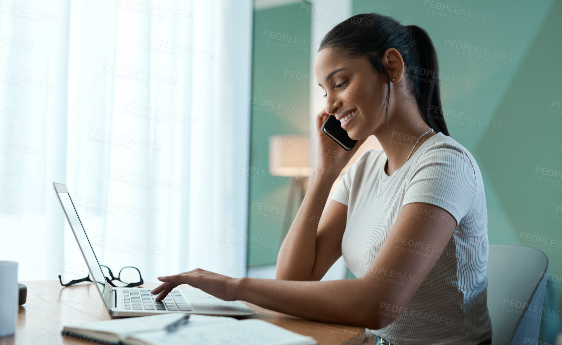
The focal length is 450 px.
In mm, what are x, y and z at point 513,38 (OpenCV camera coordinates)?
(1489, -860, 2873)

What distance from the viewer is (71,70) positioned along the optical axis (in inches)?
83.3

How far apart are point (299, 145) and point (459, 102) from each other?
1.22 m

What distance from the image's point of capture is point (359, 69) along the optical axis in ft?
3.97

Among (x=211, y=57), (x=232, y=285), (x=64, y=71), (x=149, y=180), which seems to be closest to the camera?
(x=232, y=285)

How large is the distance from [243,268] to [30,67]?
2.16 meters

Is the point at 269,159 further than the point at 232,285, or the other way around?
the point at 269,159

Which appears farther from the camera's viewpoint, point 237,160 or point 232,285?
point 237,160

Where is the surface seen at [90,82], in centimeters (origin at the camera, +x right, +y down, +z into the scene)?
(-93, -44, 218)

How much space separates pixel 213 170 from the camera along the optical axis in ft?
10.1

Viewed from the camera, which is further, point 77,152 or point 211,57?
point 211,57

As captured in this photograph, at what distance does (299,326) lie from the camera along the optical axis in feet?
2.82

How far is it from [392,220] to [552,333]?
124cm

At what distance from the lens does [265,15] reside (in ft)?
12.1

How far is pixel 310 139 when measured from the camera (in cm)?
376

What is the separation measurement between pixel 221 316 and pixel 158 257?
6.02ft

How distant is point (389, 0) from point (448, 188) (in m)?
2.73

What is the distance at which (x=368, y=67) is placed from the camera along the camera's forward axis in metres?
1.21

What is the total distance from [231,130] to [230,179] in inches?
14.1

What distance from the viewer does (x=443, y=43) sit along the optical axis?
310 cm

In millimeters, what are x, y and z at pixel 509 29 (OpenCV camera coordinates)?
(1473, -921, 2882)

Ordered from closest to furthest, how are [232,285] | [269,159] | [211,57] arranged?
[232,285]
[211,57]
[269,159]

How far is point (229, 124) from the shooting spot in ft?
10.6
